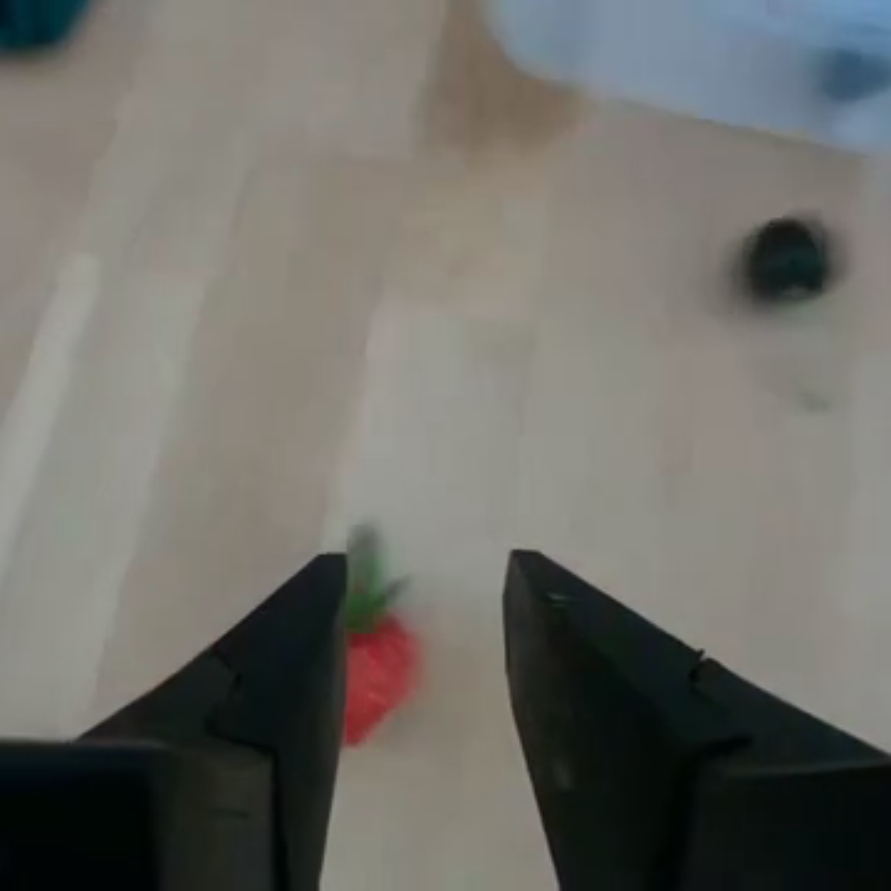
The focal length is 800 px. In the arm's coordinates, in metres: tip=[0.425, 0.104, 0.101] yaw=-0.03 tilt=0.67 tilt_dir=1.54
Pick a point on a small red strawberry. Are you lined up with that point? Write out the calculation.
Small red strawberry: pixel (379, 674)
Going straight down, the gripper lands at: (398, 646)
Offset right in the image ≈ -0.004 m
Offset up in the image ≈ -0.007 m
Image right, in the arm's axes = (cos(yaw), sin(yaw)) = (cos(-0.03), sin(-0.03)) = (1.000, -0.030)
Image up, in the arm's axes = (-sin(yaw), cos(yaw)) = (0.030, 1.000)
Move = offset right × image right + offset up × image up = -0.004 × (1.000, -0.030) + (-0.007) × (0.030, 1.000) = (-0.004, -0.007) m
Goal = tip + move = (0.425, 0.104) + (-0.004, -0.007) = (0.421, 0.097) m
Distance to move = √((-0.004)² + (-0.007)²) = 0.008 m
Lined up (within 0.02 m)? 0.008 < 0.02, so yes
